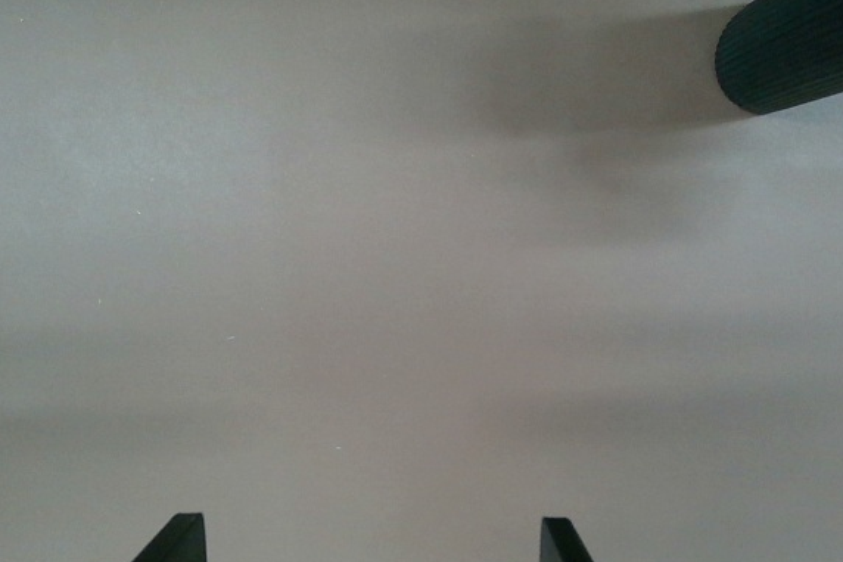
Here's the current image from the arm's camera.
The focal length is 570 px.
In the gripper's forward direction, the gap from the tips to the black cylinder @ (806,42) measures 239mm.
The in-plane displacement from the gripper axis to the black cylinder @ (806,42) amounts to 275mm right and 222mm up.
